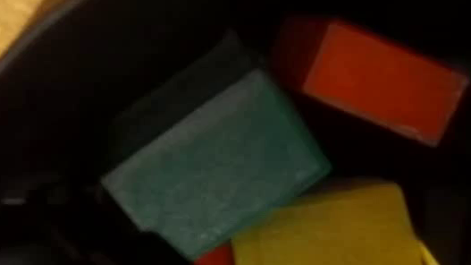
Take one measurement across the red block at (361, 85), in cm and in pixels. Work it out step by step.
True size ≈ 1.7 cm
Opposite edges: (350, 113), (381, 37)
Size in the image = sqrt((381 - 350)^2 + (113 - 37)^2) = 82 px
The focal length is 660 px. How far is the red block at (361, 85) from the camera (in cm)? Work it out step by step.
Depth = focal length * true size / size in the image = 660 * 1.7 / 82 = 13.7 cm
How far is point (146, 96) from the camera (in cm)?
15.3
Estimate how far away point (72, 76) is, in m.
0.13
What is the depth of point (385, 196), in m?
0.15
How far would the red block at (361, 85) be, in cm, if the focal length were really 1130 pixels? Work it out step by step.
Depth = focal length * true size / size in the image = 1130 * 1.7 / 82 = 23.4 cm
